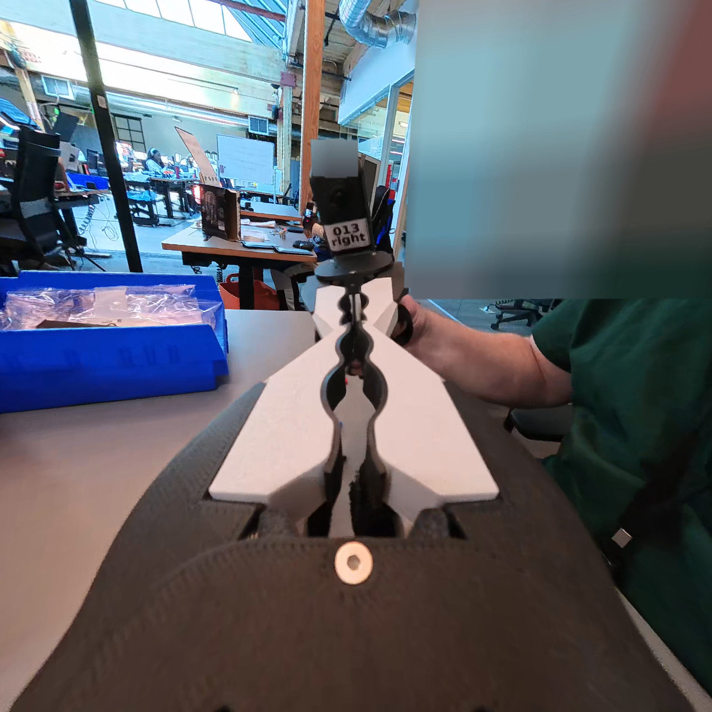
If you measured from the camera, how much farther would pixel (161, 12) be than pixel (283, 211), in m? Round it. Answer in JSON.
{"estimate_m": 1.9}
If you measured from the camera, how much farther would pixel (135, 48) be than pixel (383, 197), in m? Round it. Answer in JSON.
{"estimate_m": 2.8}
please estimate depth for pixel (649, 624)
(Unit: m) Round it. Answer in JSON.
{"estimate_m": 0.2}
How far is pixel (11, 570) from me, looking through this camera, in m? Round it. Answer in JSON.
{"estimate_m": 0.2}
